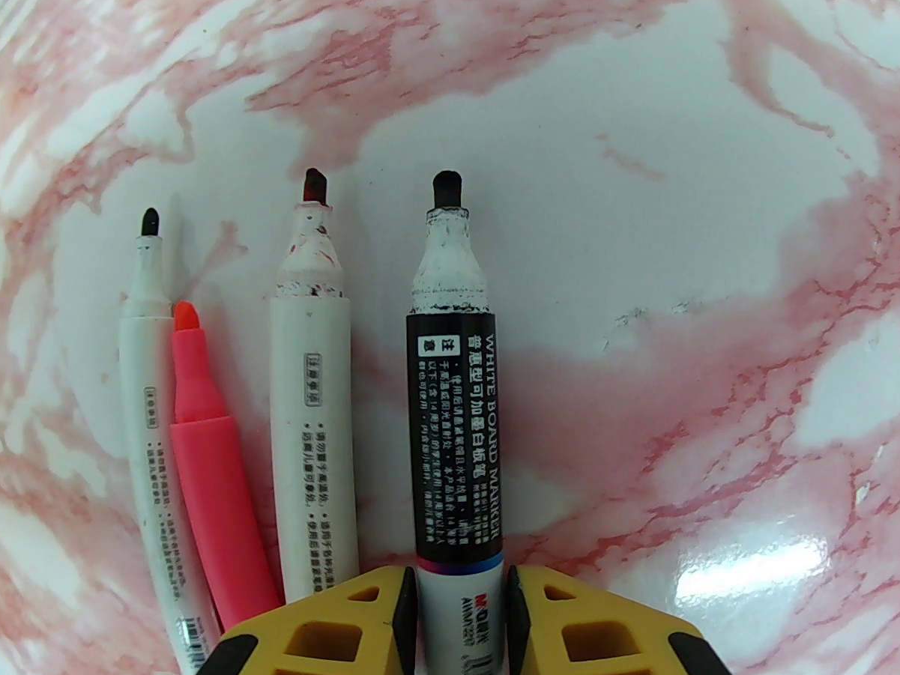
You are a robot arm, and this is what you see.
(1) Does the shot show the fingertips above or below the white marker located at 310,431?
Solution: below
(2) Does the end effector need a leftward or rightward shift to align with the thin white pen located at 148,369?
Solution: left
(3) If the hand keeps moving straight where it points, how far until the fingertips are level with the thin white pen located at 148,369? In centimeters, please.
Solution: ~2.4 cm
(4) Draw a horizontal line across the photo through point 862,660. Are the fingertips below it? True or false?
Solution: false
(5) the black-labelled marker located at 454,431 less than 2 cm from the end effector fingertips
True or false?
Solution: false
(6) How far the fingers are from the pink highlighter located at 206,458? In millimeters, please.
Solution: ~50 mm
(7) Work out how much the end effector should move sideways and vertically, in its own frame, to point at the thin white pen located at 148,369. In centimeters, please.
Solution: left by 6.2 cm; up by 3.2 cm
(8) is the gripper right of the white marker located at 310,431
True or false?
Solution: true
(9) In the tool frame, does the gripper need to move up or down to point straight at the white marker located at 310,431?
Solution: up
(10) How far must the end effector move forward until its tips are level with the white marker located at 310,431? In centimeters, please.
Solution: ~1.0 cm
